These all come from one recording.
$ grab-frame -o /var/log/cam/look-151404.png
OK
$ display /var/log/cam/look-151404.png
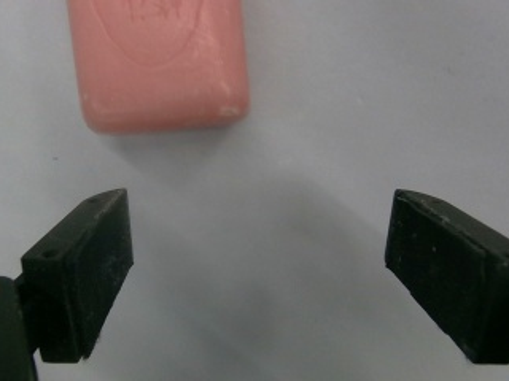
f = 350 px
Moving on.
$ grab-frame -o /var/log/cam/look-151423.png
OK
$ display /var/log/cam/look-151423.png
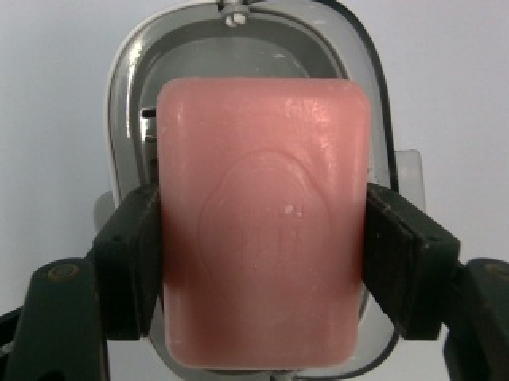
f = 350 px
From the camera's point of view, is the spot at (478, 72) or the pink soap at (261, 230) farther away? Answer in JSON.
{"answer": "spot at (478, 72)"}
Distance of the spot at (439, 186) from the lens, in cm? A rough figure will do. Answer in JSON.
{"answer_cm": 17}
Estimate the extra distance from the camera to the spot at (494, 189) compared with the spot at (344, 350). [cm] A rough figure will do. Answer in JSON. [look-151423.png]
{"answer_cm": 10}
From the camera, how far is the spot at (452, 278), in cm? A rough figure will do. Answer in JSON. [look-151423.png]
{"answer_cm": 7}
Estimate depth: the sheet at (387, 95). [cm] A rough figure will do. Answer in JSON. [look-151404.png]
{"answer_cm": 13}
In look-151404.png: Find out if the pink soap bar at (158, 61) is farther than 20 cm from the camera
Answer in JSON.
{"answer": false}
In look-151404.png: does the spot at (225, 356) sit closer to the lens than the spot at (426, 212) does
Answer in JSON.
{"answer": false}
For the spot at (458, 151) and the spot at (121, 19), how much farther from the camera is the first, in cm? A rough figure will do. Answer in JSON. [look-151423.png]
{"answer_cm": 3}
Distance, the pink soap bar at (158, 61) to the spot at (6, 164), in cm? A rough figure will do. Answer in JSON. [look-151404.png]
{"answer_cm": 8}
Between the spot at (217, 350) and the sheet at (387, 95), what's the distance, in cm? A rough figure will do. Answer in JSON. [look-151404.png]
{"answer_cm": 12}
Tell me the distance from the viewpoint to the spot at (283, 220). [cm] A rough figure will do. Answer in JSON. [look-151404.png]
{"answer_cm": 13}
